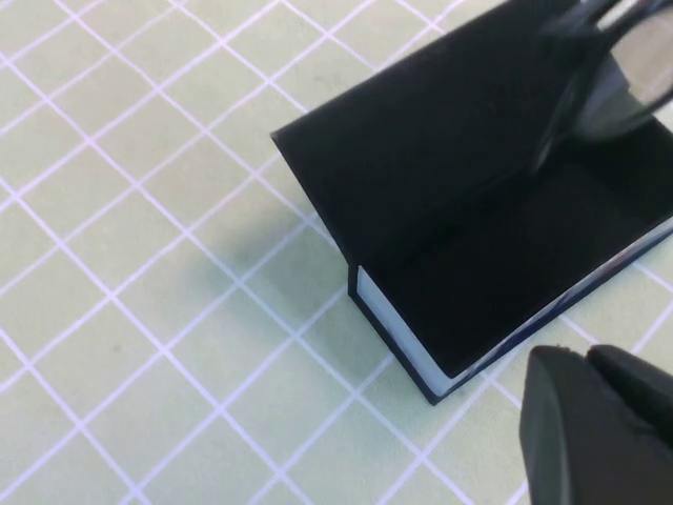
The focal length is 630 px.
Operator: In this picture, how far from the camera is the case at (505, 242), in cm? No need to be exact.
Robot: Approximately 28 cm.
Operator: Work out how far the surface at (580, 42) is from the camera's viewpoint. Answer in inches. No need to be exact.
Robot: About 12 in.
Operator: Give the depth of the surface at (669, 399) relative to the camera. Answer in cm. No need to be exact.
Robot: Roughly 9 cm from the viewpoint.
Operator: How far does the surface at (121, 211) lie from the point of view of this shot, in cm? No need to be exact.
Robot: Roughly 33 cm from the viewpoint.
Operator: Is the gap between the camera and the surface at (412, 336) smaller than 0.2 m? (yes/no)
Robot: No
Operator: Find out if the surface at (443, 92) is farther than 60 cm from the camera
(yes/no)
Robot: No
